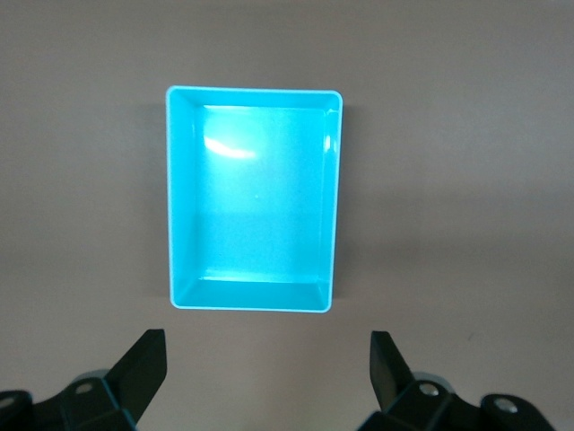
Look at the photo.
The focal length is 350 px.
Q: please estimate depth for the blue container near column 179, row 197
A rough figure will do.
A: about 53 cm
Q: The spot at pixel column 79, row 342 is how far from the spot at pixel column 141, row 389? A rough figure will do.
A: about 63 cm
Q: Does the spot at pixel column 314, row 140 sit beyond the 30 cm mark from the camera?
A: yes
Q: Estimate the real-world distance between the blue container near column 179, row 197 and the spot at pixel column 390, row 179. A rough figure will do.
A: about 35 cm
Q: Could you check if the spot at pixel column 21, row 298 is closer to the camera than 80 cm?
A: yes
